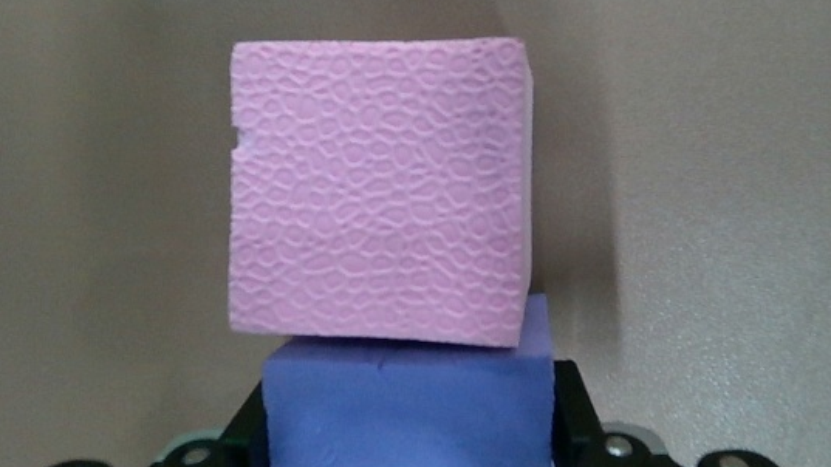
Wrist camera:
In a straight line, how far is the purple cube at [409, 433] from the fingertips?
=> 0.045m.
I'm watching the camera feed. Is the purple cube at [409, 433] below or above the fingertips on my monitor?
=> Below.
